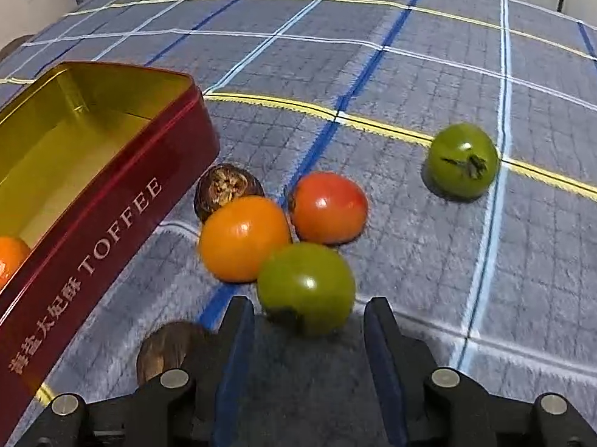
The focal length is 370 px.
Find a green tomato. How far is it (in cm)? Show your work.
Location: (304, 286)
Edges: (260, 268), (352, 305)
Apparent size = sqrt((352 - 260)^2 + (305 - 268)^2) = 99 px
True size ≈ 3.6 cm
Depth = focal length * true size / apparent size = 370 * 3.6 / 99 = 13.5 cm
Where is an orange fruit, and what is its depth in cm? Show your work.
Location: (237, 239)
Edges: (209, 271), (275, 203)
Apparent size = sqrt((275 - 209)^2 + (271 - 203)^2) = 95 px
True size ≈ 4.0 cm
Depth = focal length * true size / apparent size = 370 * 4.0 / 95 = 15.6 cm
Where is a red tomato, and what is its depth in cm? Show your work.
Location: (328, 206)
Edges: (289, 208), (368, 208)
Apparent size = 368 - 289 = 79 px
True size ≈ 3.4 cm
Depth = focal length * true size / apparent size = 370 * 3.4 / 79 = 15.9 cm
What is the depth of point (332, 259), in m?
0.134
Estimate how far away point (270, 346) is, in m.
0.145
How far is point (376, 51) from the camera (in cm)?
28.4
